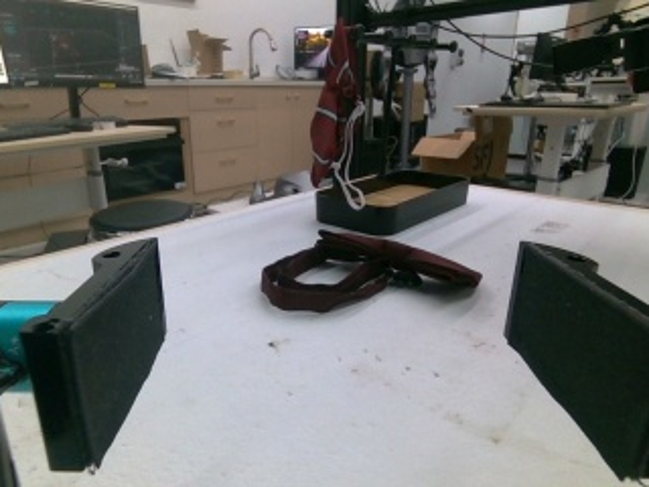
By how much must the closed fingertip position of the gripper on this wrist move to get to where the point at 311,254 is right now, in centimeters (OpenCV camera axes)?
(-1.2, 0.1, 23.7)

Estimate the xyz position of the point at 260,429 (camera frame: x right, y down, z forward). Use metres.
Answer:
(-0.027, 0.080, 0.187)

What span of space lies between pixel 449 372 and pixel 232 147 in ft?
10.148

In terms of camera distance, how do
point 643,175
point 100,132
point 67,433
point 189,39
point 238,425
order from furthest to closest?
point 643,175 > point 189,39 > point 100,132 > point 238,425 > point 67,433

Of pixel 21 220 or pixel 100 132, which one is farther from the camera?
pixel 21 220

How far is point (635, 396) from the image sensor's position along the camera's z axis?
0.219 ft

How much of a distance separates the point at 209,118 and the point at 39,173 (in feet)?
4.183

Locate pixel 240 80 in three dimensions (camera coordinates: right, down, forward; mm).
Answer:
(-595, -1151, 3064)

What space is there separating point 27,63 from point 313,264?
5.704 ft

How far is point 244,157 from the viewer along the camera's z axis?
3228 mm

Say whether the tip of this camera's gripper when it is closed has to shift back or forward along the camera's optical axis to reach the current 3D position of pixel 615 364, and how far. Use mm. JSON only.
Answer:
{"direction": "back", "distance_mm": 44}

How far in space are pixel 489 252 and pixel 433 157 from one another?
2055 mm

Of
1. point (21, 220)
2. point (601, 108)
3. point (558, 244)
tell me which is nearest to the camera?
point (558, 244)

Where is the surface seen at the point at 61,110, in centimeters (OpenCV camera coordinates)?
(-136.8, -69.3, 218.7)

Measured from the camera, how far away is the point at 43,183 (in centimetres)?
189.7

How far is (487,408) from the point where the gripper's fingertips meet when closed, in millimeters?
134

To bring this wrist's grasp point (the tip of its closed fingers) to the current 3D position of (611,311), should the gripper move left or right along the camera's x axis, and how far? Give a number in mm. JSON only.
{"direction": "right", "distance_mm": 43}

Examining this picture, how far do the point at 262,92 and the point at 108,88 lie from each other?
5.173ft

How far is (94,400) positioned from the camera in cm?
6.8

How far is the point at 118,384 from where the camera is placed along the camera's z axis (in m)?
0.076

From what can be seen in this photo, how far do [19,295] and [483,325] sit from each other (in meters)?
0.318

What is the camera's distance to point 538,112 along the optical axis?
1904mm

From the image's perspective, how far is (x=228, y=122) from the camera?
306.3 centimetres

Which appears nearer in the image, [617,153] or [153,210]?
[153,210]

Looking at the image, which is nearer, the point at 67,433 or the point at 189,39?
the point at 67,433

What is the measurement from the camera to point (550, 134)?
202.0 cm

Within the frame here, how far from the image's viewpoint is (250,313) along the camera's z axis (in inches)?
11.14
